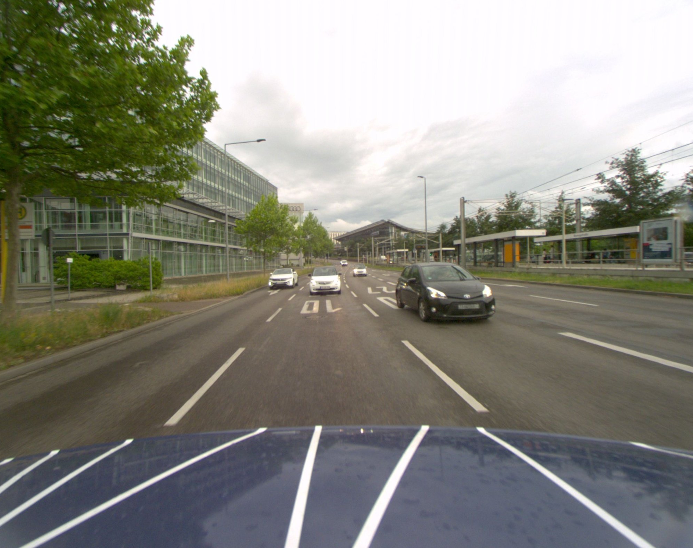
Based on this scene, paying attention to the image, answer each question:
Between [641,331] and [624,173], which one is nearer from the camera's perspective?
[641,331]

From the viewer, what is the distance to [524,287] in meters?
17.7

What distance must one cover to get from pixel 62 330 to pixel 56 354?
1.77 metres

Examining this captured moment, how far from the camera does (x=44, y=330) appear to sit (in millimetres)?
6214

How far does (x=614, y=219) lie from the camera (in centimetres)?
4170

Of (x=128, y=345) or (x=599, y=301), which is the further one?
(x=599, y=301)

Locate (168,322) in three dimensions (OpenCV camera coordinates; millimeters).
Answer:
(-5658, 1535, 9484)

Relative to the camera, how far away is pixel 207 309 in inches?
512

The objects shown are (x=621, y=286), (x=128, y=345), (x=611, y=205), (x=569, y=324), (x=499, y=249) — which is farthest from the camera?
(x=611, y=205)

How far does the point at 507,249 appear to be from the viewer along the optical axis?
83.1 feet

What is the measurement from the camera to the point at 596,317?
8.91 m

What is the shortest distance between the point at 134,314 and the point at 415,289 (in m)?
8.08

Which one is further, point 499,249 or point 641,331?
point 499,249

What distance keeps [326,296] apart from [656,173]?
4382 cm

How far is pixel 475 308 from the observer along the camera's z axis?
7.84 metres

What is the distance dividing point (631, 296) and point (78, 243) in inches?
1436

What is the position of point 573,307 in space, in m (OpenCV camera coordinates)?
(6.91, 1.02, 10.47)

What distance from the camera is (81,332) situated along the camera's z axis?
6754mm

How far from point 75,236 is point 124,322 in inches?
986

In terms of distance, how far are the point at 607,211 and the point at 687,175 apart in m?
8.82

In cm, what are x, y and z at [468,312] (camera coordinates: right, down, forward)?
(282, 91, 781)

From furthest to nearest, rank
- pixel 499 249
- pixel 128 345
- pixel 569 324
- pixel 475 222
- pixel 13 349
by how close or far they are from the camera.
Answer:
pixel 475 222
pixel 499 249
pixel 569 324
pixel 128 345
pixel 13 349

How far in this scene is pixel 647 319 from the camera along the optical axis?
27.9ft
